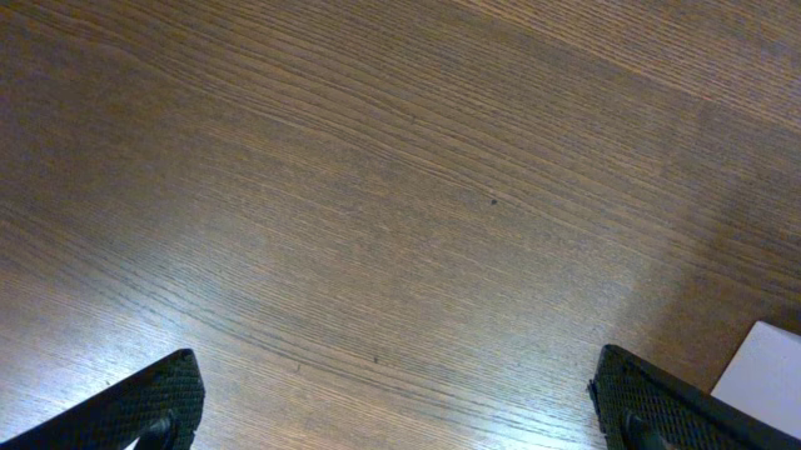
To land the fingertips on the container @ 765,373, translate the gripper 0.227 meters right, 0.120 meters down and 0.115 meters forward.
